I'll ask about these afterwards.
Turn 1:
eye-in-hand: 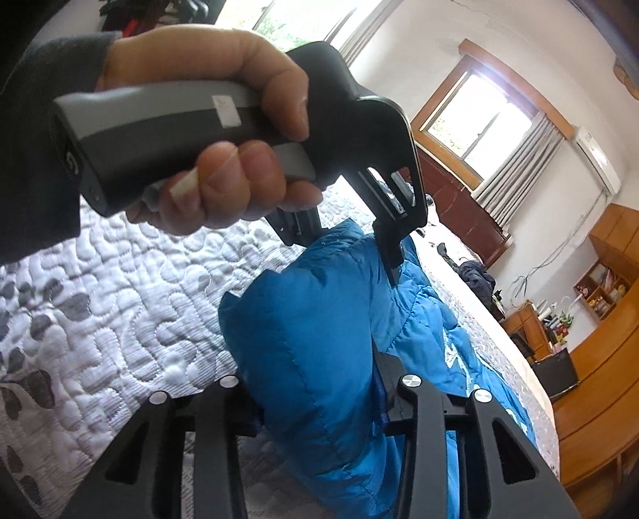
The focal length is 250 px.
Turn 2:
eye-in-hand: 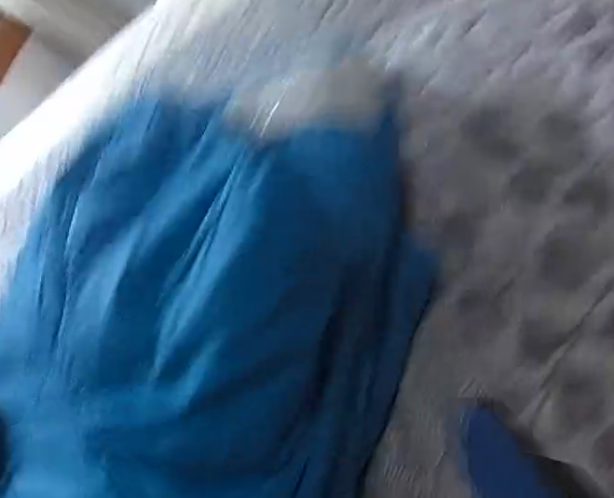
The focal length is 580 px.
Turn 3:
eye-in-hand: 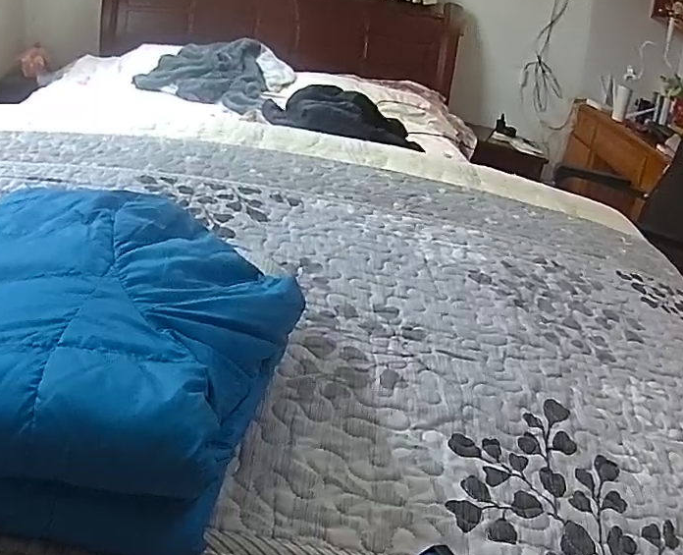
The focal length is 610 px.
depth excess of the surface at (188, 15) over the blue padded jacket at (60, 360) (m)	2.8
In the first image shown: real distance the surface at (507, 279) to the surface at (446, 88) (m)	2.4
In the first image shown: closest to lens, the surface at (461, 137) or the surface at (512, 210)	surface at (512, 210)
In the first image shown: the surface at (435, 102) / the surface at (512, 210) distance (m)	1.6
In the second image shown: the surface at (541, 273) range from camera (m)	0.2
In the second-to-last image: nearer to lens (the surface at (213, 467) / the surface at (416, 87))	surface at (213, 467)
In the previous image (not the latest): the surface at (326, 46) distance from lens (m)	0.3
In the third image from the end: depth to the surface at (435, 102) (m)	2.2
